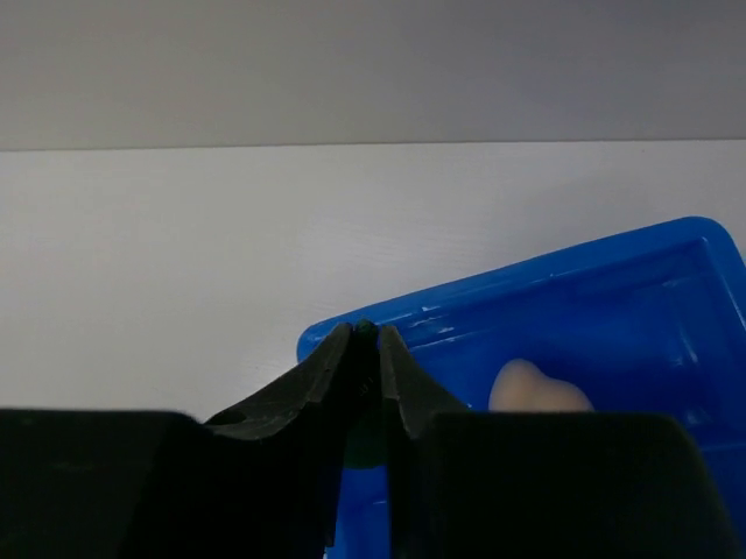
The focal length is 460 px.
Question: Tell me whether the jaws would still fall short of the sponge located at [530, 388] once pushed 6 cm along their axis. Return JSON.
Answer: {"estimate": false}

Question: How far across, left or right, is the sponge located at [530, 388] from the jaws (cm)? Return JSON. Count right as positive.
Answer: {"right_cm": 8.3}

